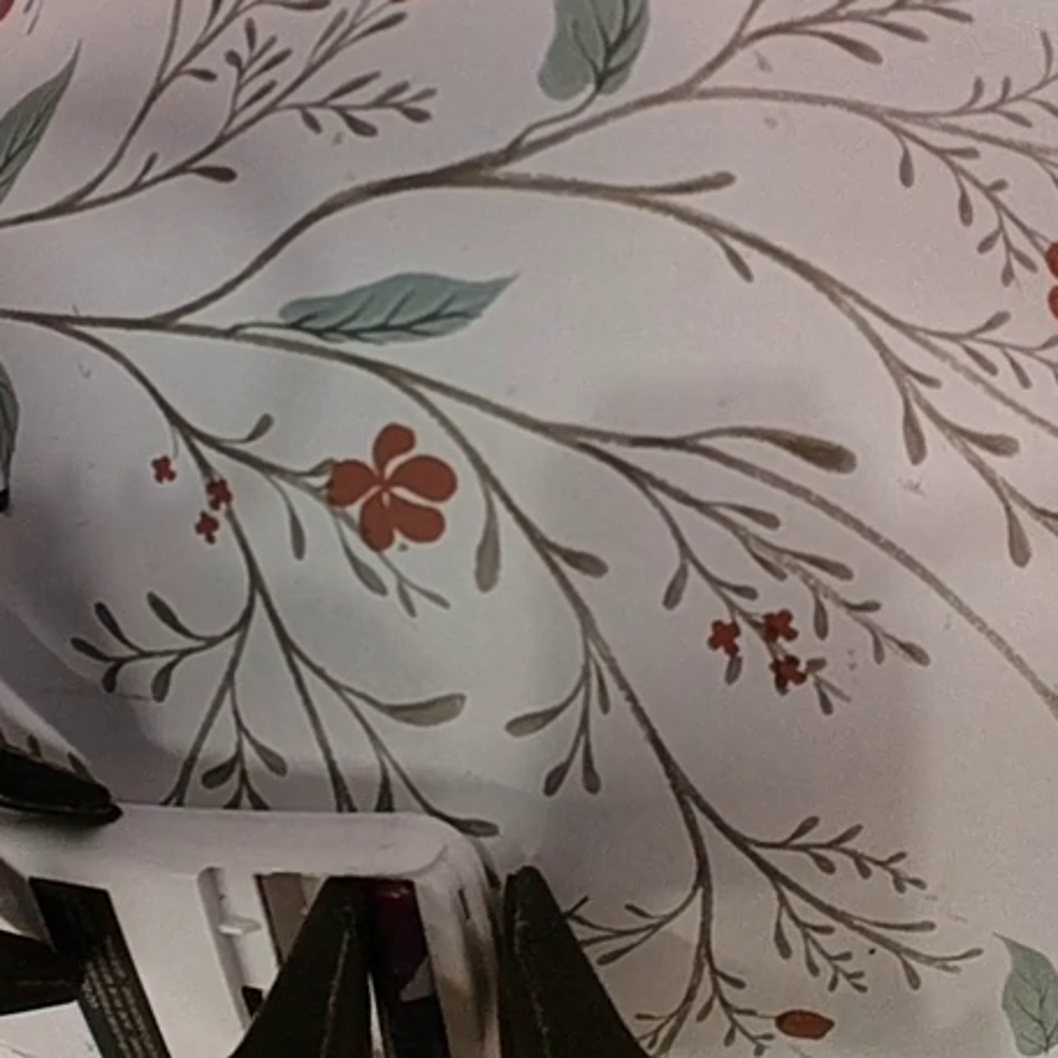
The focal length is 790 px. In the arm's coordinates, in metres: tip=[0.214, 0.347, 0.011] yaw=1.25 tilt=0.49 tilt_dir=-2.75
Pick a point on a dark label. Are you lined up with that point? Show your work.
Dark label: at (77, 912)
Where the gripper would land: (444, 884)
Gap right in the image ~ -0.050 m
Gap up in the image ~ -0.008 m
Image right, in the arm's axes = (cos(yaw), sin(yaw)) = (cos(1.25), sin(1.25)) = (0.315, 0.949)
Image up, in the arm's axes = (-sin(yaw), cos(yaw)) = (-0.949, 0.315)
Move = gap right * image right + gap up * image up = -0.050 * (0.315, 0.949) + (-0.008) * (-0.949, 0.315) = (-0.008, -0.050) m
New position = tip + move = (0.214, 0.347) + (-0.008, -0.050) = (0.206, 0.297) m
Length of the move = sqrt((-0.008)**2 + (-0.050)**2) = 0.051 m
Lined up (within 0.02 m)? 0.051 >= 0.02, so no
